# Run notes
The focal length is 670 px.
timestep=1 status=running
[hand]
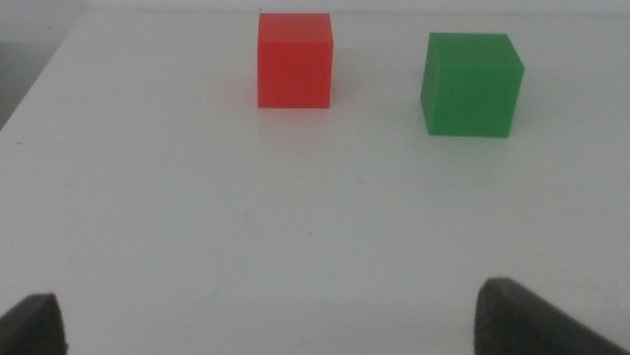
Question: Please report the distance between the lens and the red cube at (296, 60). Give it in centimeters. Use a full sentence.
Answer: The camera is separated from the red cube at (296, 60) by 45.2 cm.

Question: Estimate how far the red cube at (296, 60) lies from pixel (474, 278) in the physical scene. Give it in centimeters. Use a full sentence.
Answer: distance from pixel (474, 278) to the red cube at (296, 60) is roughly 19.2 cm

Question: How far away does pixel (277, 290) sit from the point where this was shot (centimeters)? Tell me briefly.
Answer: Pixel (277, 290) sits 33.2 cm from the camera.

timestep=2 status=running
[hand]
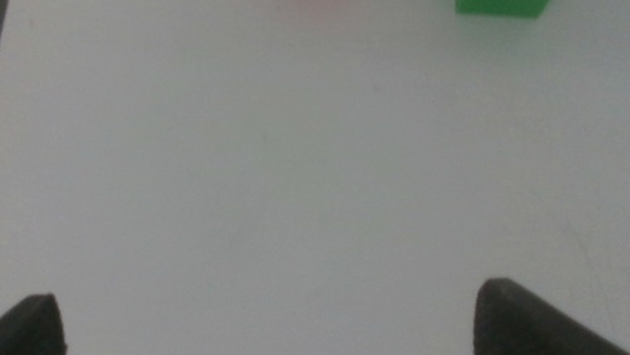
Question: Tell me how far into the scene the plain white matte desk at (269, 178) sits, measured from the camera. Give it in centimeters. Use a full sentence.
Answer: Looking through the camera, the plain white matte desk at (269, 178) is about 38.4 cm away.

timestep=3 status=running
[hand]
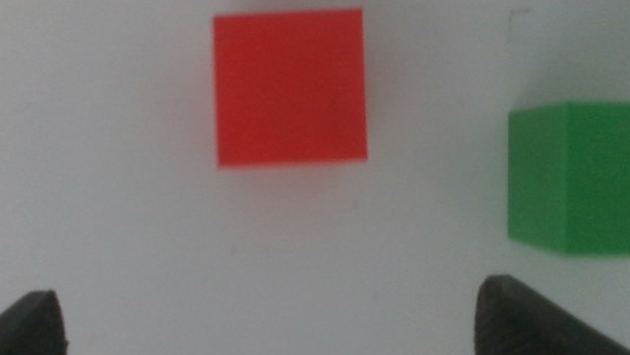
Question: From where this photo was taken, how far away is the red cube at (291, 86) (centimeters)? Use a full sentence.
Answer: The depth at the red cube at (291, 86) is 21.9 cm.

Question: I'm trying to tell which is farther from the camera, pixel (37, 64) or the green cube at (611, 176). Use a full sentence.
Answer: Of pixel (37, 64) and the green cube at (611, 176), the more remote from the camera is pixel (37, 64).

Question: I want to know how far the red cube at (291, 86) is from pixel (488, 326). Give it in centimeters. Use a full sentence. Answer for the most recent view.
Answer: A straight line from the red cube at (291, 86) to pixel (488, 326) would be 12.3 cm long.

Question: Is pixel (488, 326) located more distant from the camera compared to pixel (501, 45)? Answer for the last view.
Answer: No

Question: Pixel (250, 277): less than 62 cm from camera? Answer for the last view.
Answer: Yes

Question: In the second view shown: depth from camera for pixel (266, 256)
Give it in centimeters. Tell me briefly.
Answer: Pixel (266, 256) is at a depth of 36.8 cm.

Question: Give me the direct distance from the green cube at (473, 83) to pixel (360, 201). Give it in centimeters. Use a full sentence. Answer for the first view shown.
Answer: The 3D distance between the green cube at (473, 83) and pixel (360, 201) comes to 10.5 cm.

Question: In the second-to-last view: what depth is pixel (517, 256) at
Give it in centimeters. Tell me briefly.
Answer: The picture puts pixel (517, 256) at a depth of 37.4 cm.

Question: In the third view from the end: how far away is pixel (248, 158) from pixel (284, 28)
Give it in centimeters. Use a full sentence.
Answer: A straight line from pixel (284, 28) to pixel (248, 158) would be 9.9 cm long.

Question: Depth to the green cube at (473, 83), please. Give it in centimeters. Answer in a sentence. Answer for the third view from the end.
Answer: The camera's distance to the green cube at (473, 83) comes out to 42.3 cm.

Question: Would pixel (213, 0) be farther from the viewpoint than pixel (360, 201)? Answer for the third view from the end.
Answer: Yes

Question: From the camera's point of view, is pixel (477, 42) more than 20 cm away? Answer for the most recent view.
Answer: Yes

